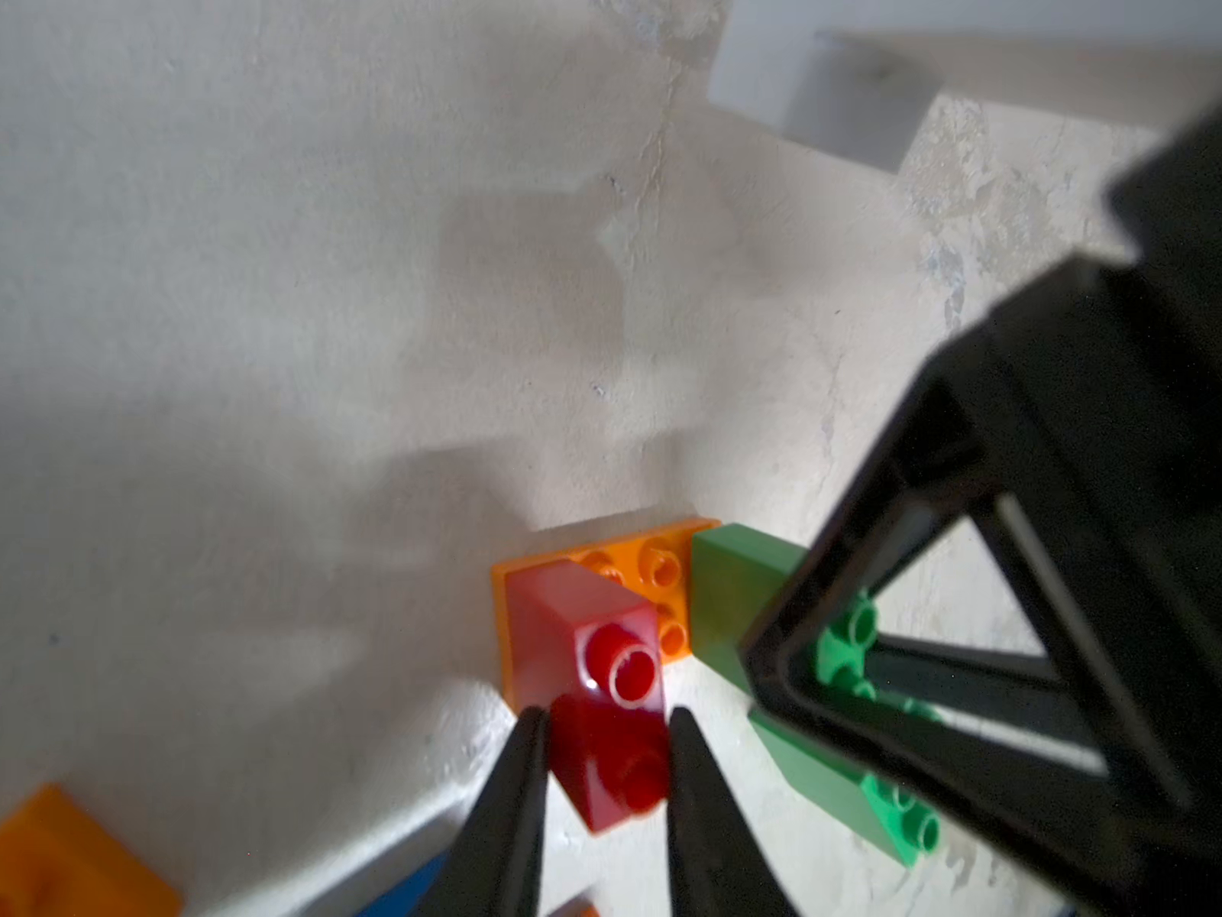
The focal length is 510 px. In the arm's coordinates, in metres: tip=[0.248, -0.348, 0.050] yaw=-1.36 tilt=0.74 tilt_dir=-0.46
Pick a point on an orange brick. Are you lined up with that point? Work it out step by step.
Orange brick: pixel (657, 560)
Where the gripper would land if it went straight down: (611, 735)
Gap right in the picture: about 0.024 m
Gap up in the picture: about 0.026 m
Picture right, in the arm's axes = (cos(yaw), sin(yaw)) = (cos(-1.36), sin(-1.36)) = (0.209, -0.978)
Picture up, in the arm's axes = (-sin(yaw), cos(yaw)) = (0.978, 0.209)
Move = gap right * picture right + gap up * picture up = 0.024 * (0.209, -0.978) + 0.026 * (0.978, 0.209) = (0.030, -0.018) m
Goal = tip + move = (0.248, -0.348) + (0.030, -0.018) = (0.278, -0.366) m
Length of the move = sqrt(0.030^2 + (-0.018)^2) = 0.035 m
Lined up (within 0.02 m)? 0.035 >= 0.02, so no
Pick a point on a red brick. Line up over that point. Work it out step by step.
Red brick: pixel (584, 635)
Where the gripper would land if it went straight down: (611, 735)
Gap right in the picture: about -0.011 m
Gap up in the picture: about 0.020 m
Picture right, in the arm's axes = (cos(yaw), sin(yaw)) = (cos(-1.36), sin(-1.36)) = (0.209, -0.978)
Picture up, in the arm's axes = (-sin(yaw), cos(yaw)) = (0.978, 0.209)
Move = gap right * picture right + gap up * picture up = -0.011 * (0.209, -0.978) + 0.020 * (0.978, 0.209) = (0.017, 0.015) m
Goal = tip + move = (0.248, -0.348) + (0.017, 0.015) = (0.265, -0.333) m
Length of the move = sqrt(0.017^2 + 0.015^2) = 0.023 m
Lined up before the move (within 0.02 m)? 0.023 >= 0.02, so no
